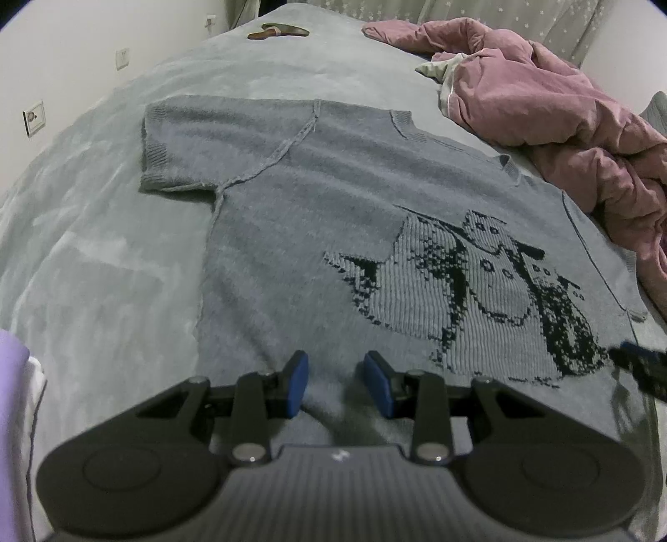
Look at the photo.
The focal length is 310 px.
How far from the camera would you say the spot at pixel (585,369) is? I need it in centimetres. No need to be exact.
21 cm
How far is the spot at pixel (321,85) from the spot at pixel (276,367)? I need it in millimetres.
413 mm
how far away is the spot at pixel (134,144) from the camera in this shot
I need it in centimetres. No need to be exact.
21 cm
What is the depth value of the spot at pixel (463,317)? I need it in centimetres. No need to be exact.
21 cm
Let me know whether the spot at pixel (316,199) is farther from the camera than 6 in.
Yes
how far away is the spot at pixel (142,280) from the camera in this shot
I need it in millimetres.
158 mm
